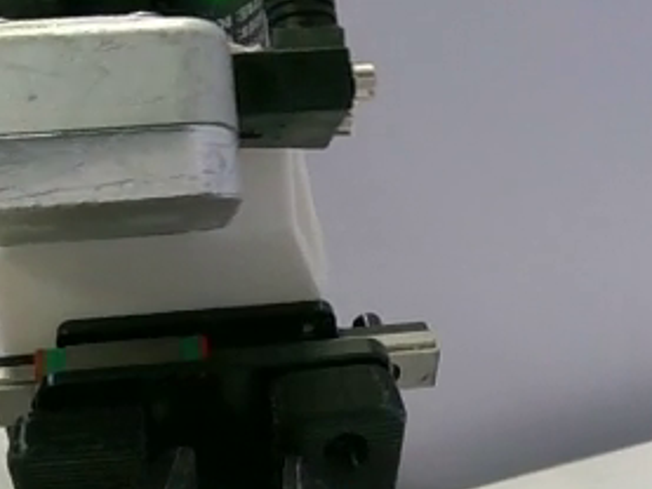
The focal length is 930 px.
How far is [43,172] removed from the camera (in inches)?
4.58

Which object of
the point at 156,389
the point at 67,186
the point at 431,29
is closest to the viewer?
the point at 67,186

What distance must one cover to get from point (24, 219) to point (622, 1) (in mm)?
609

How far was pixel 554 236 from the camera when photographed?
28.11 inches

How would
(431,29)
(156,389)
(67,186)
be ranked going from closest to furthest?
1. (67,186)
2. (156,389)
3. (431,29)

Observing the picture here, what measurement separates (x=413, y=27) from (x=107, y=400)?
54.4 cm

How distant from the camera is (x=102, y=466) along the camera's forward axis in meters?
0.141

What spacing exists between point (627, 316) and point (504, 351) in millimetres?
99

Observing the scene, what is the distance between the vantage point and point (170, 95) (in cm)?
12.0

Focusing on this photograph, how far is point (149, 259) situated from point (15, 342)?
0.028 meters

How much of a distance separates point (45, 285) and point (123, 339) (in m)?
0.016

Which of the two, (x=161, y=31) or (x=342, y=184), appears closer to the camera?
(x=161, y=31)

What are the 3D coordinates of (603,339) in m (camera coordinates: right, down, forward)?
(0.221, 0.077, 0.746)

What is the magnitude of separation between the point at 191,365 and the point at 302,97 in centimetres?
4.7

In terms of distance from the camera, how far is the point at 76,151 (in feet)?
0.383

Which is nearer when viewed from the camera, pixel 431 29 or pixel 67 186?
pixel 67 186

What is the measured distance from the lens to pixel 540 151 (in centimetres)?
69.2

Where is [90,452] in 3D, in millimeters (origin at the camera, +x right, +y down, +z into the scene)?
(-37, 33, 141)

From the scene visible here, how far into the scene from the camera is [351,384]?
0.502 ft

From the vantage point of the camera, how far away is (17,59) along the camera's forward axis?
115 mm

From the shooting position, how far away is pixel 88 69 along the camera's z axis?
11.6 cm

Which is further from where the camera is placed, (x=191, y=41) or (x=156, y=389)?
(x=156, y=389)

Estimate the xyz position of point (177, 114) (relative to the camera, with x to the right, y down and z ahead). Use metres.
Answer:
(-0.019, -0.016, 0.120)
